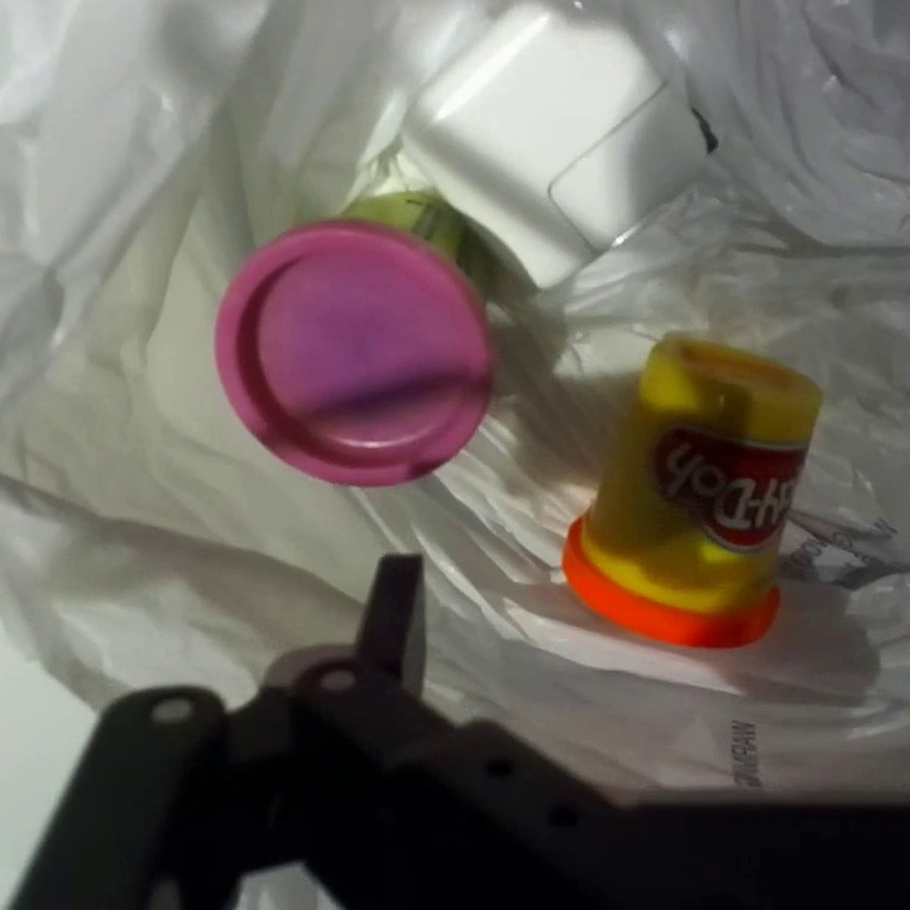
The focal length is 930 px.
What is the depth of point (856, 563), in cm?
22.3
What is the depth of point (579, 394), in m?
0.22
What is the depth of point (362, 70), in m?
0.18
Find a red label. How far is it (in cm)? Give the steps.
Position in the image: (724, 478)
Endpoints: (653, 480), (790, 502)
Apparent span = sqrt((790 - 653)^2 + (502 - 480)^2) = 139 px
Real span: about 2.7 cm
Depth = focal length * real span / apparent span = 930 * 2.7 / 139 = 18.1 cm
